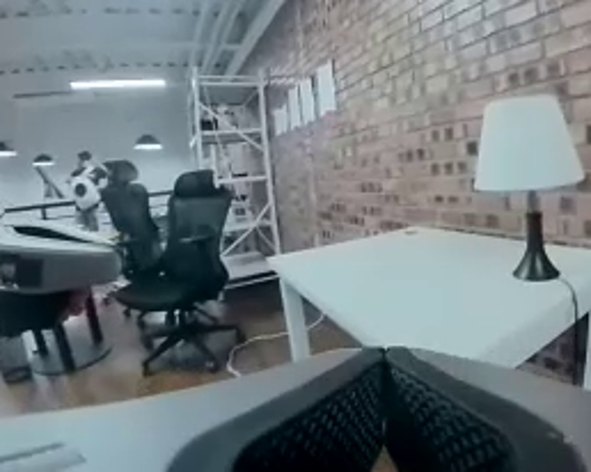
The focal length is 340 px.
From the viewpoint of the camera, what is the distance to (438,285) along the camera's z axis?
0.676m

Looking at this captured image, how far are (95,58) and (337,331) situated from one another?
5.230 meters

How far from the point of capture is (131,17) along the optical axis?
11.592 feet

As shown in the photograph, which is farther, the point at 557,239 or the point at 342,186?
the point at 342,186

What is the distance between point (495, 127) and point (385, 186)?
934 millimetres

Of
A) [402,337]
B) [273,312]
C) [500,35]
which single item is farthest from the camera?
[273,312]

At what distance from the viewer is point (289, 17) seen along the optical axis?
227.4 cm

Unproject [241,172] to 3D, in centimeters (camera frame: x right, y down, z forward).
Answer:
(-59.0, -66.5, 374.6)

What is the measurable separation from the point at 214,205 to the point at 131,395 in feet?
3.956

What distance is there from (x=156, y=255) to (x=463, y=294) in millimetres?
2416

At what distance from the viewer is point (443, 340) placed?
0.463m

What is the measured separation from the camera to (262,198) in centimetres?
339.5

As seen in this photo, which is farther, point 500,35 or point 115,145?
point 115,145

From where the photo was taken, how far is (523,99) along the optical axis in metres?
0.486

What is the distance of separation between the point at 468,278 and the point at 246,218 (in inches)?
109.78

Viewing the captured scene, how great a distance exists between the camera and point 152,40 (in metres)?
3.978

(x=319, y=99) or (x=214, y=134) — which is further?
(x=214, y=134)

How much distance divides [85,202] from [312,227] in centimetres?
368.4

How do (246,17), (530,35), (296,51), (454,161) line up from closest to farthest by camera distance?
(530,35), (454,161), (296,51), (246,17)

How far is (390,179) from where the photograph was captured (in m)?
1.438

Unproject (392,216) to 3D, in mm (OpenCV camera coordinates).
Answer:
(422, -80, 1469)

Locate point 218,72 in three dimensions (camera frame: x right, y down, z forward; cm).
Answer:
(-124.2, -241.4, 494.5)

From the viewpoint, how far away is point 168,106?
5380 millimetres
